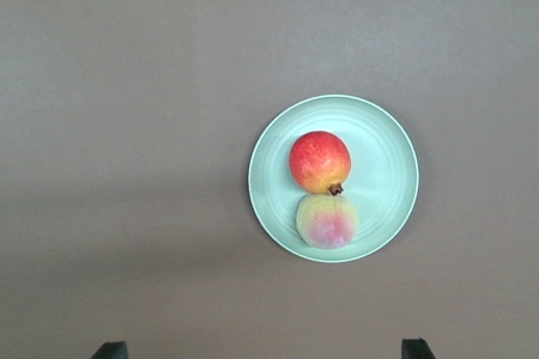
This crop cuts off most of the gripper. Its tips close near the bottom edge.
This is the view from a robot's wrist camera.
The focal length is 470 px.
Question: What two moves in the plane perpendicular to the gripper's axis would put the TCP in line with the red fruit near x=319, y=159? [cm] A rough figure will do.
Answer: Go 4 centimeters right and 4 centimeters up.

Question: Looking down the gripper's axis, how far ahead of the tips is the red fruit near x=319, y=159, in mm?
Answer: Close to 398 millimeters.

